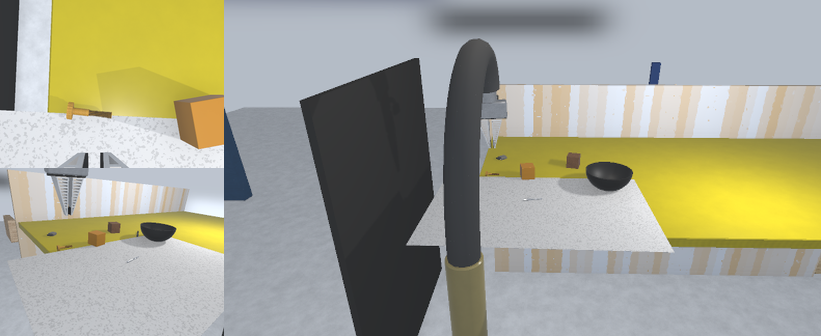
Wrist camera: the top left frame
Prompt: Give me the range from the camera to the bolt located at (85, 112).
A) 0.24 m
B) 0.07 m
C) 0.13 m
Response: A)

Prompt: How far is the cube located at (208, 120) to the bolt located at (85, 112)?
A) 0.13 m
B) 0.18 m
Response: A)

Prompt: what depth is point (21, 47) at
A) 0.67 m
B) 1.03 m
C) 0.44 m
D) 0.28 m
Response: B)

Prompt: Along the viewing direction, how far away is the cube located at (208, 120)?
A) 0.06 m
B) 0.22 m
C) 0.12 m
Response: B)

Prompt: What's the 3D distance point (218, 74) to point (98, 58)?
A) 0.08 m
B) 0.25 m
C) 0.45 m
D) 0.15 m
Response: D)

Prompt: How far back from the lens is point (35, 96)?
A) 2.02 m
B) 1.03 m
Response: B)

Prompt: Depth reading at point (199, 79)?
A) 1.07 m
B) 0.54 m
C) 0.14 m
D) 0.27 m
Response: D)

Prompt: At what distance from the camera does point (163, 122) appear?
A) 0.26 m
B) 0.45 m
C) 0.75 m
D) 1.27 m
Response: A)

